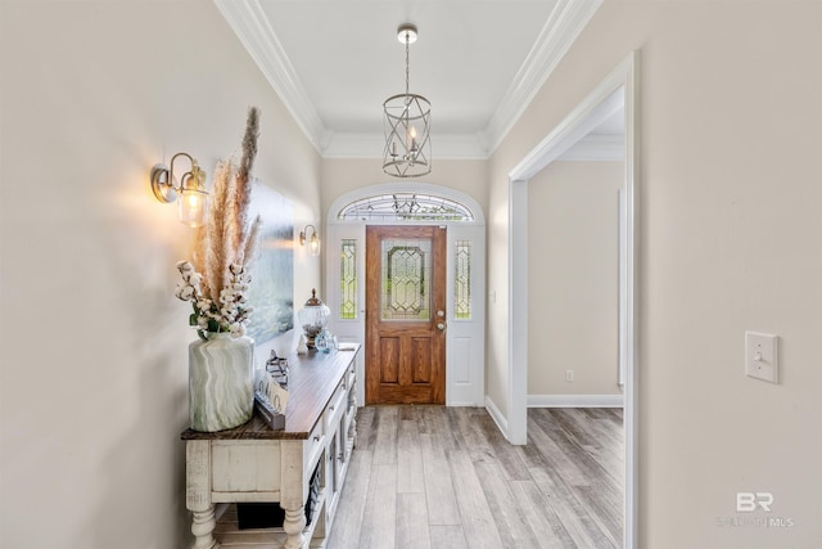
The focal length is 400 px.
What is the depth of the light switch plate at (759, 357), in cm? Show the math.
Opposite edges: (761, 332), (762, 380)
Real span: about 12.6 cm
Apparent span = sqrt((762 - 761)^2 + (380 - 332)^2) = 48 px
Depth = focal length * real span / apparent span = 400 * 12.6 / 48 = 105.0 cm
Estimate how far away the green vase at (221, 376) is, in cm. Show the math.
Opposite edges: (222, 332), (221, 431)
Real span: about 37.6 cm
Apparent span = sqrt((222 - 221)^2 + (431 - 332)^2) = 99 px
Depth = focal length * real span / apparent span = 400 * 37.6 / 99 = 151.9 cm
